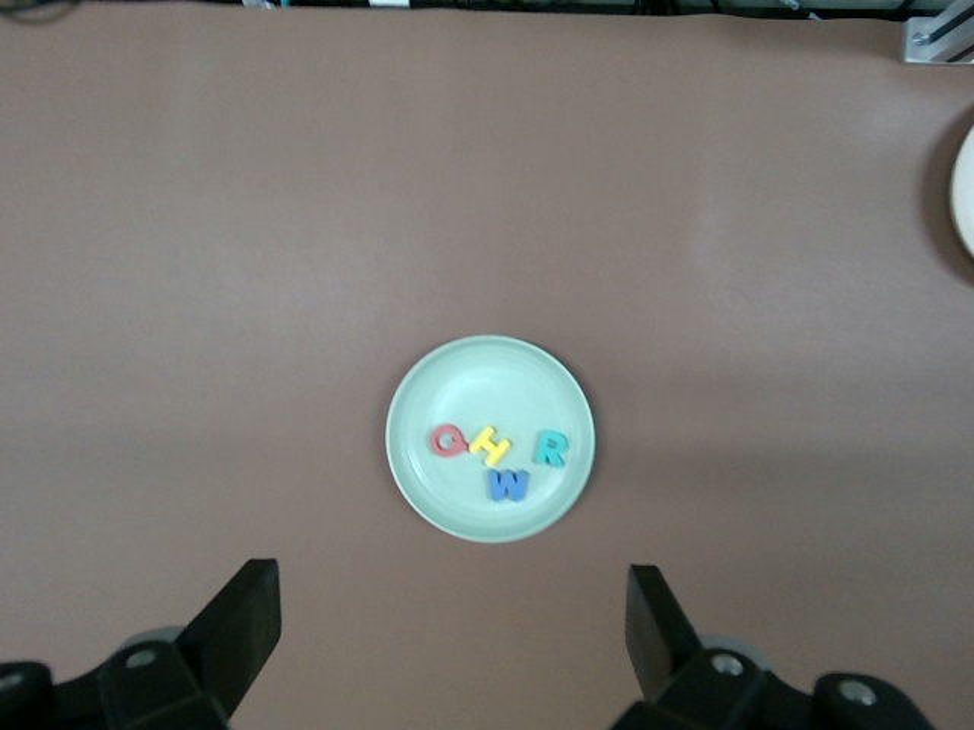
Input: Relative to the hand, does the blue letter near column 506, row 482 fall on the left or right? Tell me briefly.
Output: Right!
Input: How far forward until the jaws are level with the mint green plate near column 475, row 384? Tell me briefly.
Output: 42.2 cm along the approach axis.
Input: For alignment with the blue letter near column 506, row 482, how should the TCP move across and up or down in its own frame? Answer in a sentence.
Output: You'd move 2.4 cm right and 8.4 cm down.
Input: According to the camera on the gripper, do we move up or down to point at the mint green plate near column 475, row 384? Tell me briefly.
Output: Up.
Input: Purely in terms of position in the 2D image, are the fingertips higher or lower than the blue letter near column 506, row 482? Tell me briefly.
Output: The fingertips are lower in the 2D image.
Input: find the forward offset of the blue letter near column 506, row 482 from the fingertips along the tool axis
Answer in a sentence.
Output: The blue letter near column 506, row 482 is 41.3 cm ahead.
